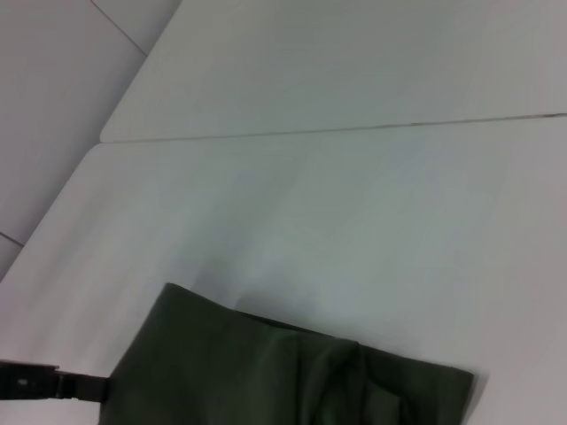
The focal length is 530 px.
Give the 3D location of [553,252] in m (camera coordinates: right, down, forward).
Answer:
(0.163, 0.024, 0.335)

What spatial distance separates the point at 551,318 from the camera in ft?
1.032

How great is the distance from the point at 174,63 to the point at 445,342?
2.221ft

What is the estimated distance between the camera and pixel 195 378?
16.24 inches

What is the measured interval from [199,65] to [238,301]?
17.84 inches

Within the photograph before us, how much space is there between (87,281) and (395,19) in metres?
0.465

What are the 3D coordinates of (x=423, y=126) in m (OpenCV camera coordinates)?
(0.115, -0.076, 0.461)

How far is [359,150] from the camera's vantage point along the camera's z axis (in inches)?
19.40

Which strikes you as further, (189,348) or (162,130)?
(162,130)

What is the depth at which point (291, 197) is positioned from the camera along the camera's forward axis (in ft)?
1.685

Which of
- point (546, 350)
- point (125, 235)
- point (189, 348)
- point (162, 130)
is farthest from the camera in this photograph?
point (162, 130)

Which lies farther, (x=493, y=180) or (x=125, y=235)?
(x=125, y=235)

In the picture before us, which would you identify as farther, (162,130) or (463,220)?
(162,130)

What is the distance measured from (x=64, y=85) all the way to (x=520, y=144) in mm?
729

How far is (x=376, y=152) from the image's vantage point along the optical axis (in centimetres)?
47.8

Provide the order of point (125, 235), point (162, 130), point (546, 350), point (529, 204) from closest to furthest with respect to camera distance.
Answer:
point (546, 350), point (529, 204), point (125, 235), point (162, 130)

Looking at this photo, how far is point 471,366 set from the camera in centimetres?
32.6

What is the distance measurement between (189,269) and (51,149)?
0.451 m

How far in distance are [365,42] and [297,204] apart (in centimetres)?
20.6

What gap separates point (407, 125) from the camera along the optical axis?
0.475 meters

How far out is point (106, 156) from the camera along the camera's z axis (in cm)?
82.4

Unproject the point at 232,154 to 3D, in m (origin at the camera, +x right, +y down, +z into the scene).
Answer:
(-0.065, -0.069, 0.616)

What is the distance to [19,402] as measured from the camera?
0.598m
